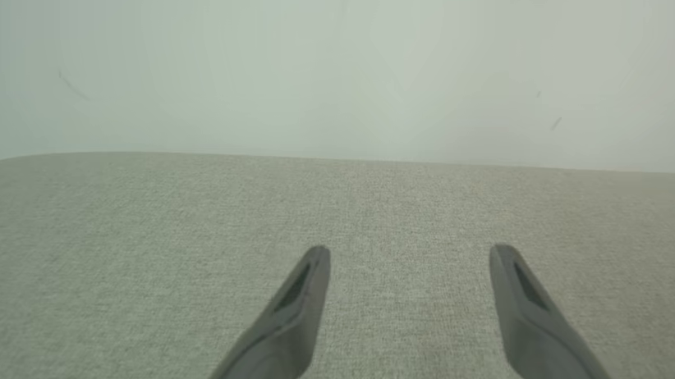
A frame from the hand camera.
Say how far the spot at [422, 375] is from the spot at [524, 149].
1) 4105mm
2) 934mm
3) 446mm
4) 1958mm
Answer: 3
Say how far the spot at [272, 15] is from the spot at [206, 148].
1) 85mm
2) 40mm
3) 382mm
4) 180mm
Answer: 4
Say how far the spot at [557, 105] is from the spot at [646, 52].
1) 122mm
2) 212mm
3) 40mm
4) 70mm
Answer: 1
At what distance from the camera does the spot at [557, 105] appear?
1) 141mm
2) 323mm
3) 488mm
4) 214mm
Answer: 3
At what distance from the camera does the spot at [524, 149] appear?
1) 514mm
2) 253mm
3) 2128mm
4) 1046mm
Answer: 1
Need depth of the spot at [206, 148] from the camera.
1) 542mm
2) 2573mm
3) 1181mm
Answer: 1
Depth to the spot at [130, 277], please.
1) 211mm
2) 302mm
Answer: 1
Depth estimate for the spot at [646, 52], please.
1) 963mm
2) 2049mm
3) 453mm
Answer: 3
